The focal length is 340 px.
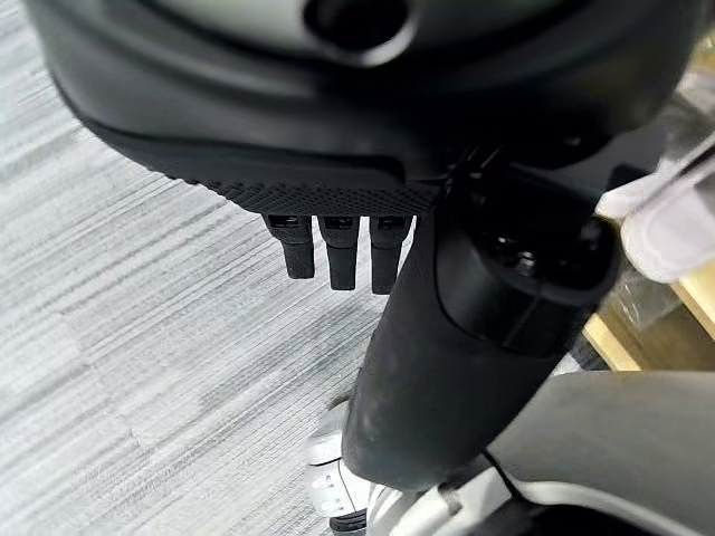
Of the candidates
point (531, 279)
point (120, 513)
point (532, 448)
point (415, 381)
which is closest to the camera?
point (531, 279)

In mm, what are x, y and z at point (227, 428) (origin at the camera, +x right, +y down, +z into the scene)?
(-227, 229, 526)

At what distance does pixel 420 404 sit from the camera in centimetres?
7.5

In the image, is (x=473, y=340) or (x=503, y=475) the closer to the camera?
(x=473, y=340)

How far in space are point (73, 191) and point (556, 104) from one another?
755 mm

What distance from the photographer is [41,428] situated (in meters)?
0.501

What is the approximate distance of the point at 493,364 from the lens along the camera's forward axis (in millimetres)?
62

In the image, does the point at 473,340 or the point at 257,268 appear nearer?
the point at 473,340

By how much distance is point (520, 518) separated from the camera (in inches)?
3.81

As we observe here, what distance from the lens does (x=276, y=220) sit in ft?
0.404

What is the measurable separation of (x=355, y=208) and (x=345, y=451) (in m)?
0.085

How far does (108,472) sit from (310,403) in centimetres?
30.7

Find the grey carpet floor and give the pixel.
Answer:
(124, 336)

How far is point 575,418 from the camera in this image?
102 millimetres

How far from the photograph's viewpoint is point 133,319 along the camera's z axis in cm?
54.1

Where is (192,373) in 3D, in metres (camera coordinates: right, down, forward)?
(-0.285, 0.147, 0.535)

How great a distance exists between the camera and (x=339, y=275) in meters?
0.196

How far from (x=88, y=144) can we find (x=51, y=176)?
81 millimetres
